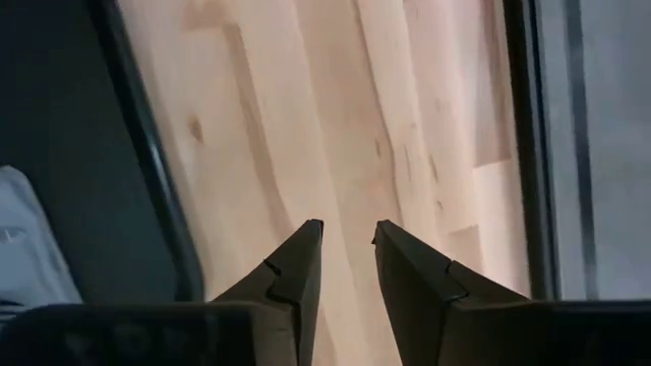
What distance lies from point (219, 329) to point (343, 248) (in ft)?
0.817

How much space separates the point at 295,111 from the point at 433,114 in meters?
0.119

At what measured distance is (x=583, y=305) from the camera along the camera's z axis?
3.5cm

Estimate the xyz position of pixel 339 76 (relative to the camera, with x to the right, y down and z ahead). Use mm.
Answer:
(12, -80, 257)

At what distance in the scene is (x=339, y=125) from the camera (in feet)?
0.861

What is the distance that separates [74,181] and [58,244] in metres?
0.045

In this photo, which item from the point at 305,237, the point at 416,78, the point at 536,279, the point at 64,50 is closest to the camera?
the point at 305,237

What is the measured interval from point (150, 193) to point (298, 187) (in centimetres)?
10.7

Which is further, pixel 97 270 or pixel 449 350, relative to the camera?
pixel 97 270

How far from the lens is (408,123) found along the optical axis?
0.277 metres

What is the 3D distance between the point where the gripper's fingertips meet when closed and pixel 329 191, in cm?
16.0

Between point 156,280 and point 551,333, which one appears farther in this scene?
point 156,280

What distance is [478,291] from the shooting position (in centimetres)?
6.1

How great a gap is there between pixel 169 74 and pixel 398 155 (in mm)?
184

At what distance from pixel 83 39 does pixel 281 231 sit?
0.609 ft

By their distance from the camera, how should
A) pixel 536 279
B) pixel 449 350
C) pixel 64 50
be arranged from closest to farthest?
pixel 449 350 → pixel 64 50 → pixel 536 279

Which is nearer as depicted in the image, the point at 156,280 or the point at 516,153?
the point at 156,280

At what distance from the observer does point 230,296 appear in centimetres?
6.1

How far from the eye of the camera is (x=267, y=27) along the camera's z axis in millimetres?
239

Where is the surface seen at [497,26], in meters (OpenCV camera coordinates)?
(0.152, -0.133, 0.285)

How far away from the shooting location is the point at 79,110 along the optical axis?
0.703 ft

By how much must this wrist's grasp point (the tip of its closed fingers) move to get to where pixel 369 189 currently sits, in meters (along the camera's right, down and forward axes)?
(0.028, -0.010, 0.168)

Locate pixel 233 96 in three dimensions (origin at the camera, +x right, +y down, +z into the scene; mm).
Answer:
(-65, -61, 240)

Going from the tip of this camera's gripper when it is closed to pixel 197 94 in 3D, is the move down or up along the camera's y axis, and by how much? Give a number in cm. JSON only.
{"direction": "up", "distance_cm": 7.9}

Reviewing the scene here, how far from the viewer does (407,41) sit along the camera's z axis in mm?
266

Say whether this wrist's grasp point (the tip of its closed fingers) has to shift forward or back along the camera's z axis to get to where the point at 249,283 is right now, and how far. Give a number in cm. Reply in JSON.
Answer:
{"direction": "back", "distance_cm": 4.4}

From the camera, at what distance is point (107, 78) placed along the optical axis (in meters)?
0.216
